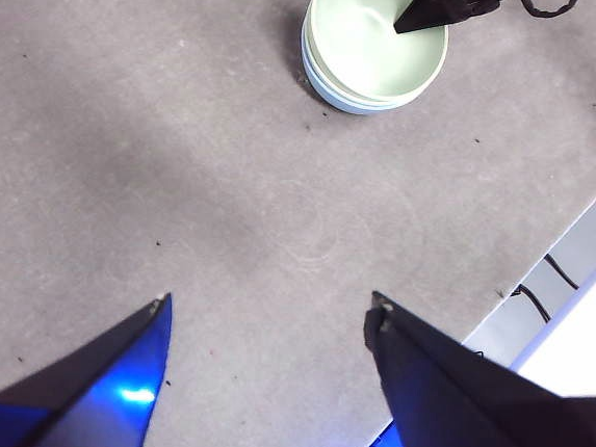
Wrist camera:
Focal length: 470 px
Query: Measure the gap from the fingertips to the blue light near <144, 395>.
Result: 4.7 centimeters
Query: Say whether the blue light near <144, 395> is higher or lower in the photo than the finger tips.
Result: lower
